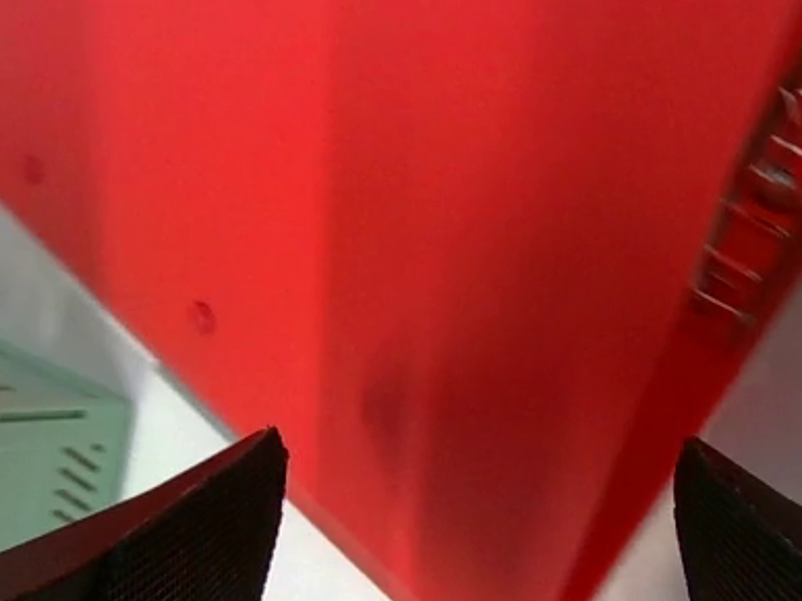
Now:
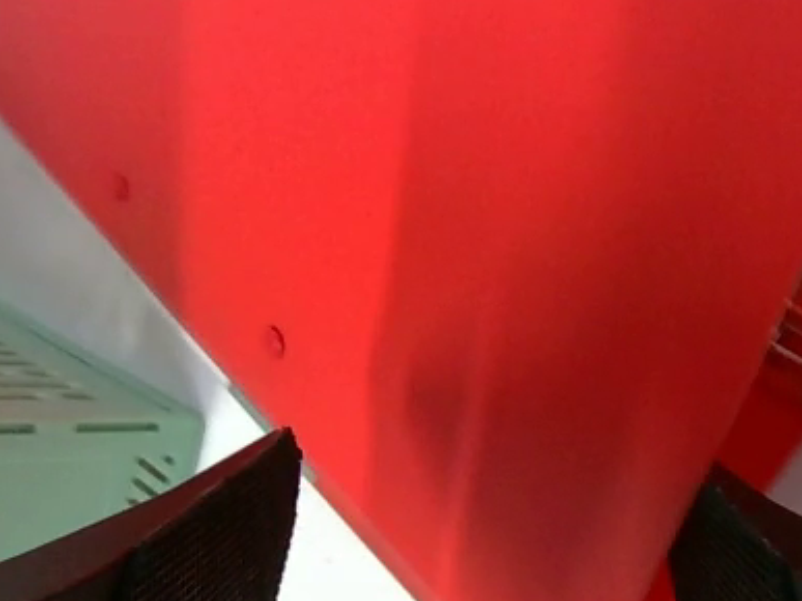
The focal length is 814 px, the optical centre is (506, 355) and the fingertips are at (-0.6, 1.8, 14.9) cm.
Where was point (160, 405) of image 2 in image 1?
[86, 392]
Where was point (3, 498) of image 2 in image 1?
out of view
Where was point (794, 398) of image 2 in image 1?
[722, 342]
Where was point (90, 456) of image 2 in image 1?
[12, 447]
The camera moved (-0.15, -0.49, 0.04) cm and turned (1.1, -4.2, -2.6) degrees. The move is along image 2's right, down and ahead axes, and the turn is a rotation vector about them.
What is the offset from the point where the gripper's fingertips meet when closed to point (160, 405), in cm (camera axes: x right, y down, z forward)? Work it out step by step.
In image 1: (86, 392)
Lens distortion: small
With the camera's turn undone = (86, 392) rotated by (-1.1, 4.2, 2.6) degrees = (157, 389)
Shift in y = 389 − 405 = -16 px
Pixels from centre = 389 − 355 = 34 px
Depth = (focal length × move down − pixels from centre × move ahead) ÷ shift = (814 × (-0.49) − 34 × 0.04) ÷ (-16) = (-398.86 − 1.36) ÷ (-16) = -400.22 ÷ (-16) = 25.0 cm
Right of the camera = (x − centre x) × depth ÷ focal length = (160 − 506) × 25.0 ÷ 814 = -10.6 cm
Down from the camera = (y − centre y) × depth ÷ focal length = (405 − 355) × 25.0 ÷ 814 = 1.5 cm
From the fingertips = (right, down, depth) − fingertips = (-10.6, 1.5, 25.0) − (-0.6, 1.8, 14.9) = (-10.0, -0.3, 10.1) cm
Between the fingers? no
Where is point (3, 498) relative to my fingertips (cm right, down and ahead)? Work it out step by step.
In image 1: out of view, so can't triangulate
Depth ≈ 21.0 cm
Right of the camera ≈ -13.2 cm
Down from the camera ≈ 3.7 cm
From the fingertips = (right, down, depth) − fingertips = (-13.2, 3.7, 21.0) − (-0.6, 1.8, 14.9) = (-12.6, 1.9, 6.1) cm
Between the fingers? no
